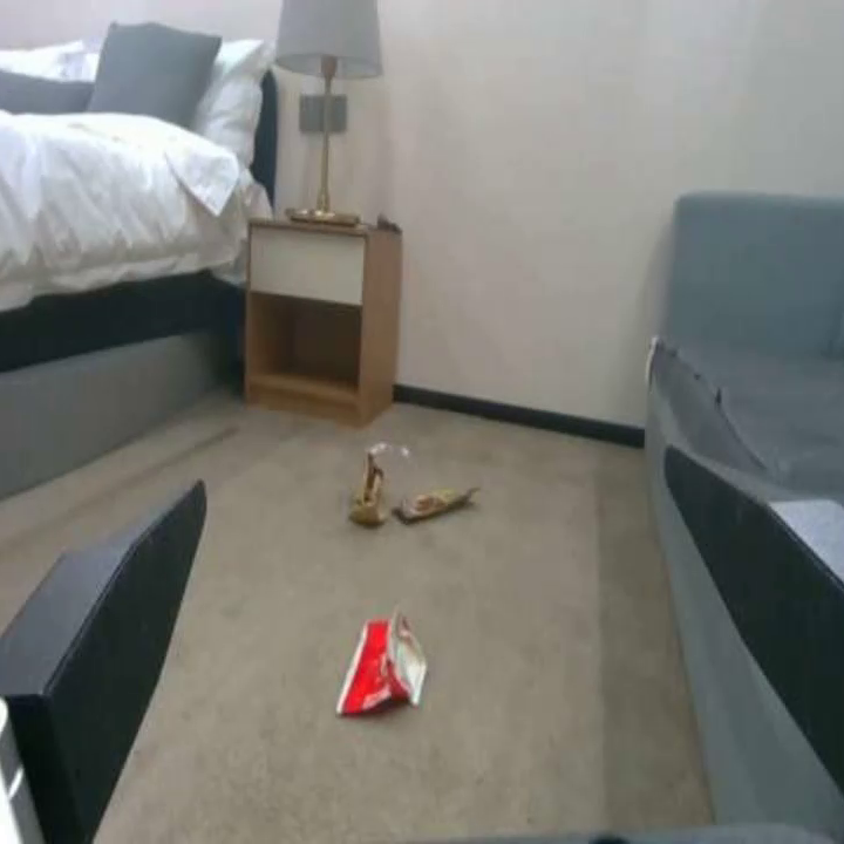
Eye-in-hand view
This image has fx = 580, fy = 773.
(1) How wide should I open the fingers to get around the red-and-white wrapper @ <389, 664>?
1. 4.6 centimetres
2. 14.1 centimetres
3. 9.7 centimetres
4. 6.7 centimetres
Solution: 3. 9.7 centimetres
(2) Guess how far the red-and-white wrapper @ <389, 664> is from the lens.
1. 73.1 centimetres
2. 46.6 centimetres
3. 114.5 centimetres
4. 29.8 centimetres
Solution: 1. 73.1 centimetres
